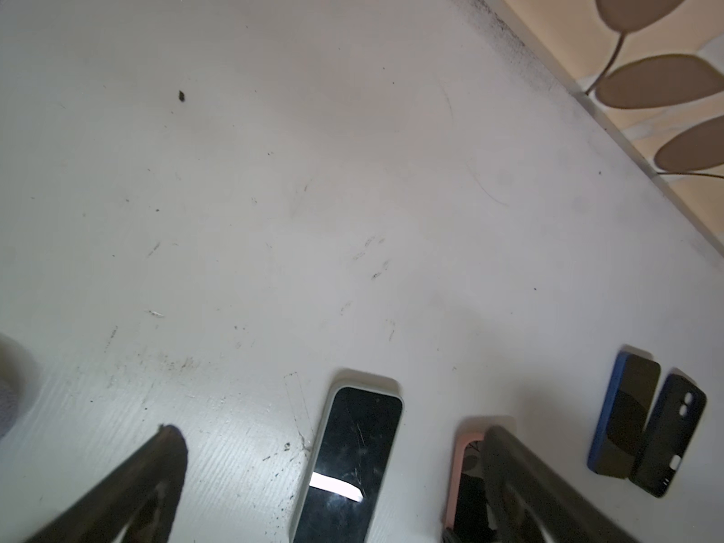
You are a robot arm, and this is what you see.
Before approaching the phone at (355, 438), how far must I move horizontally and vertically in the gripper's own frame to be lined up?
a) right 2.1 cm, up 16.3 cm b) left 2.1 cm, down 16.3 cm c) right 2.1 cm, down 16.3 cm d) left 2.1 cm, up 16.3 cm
c) right 2.1 cm, down 16.3 cm
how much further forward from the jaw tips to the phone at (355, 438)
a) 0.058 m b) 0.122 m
b) 0.122 m
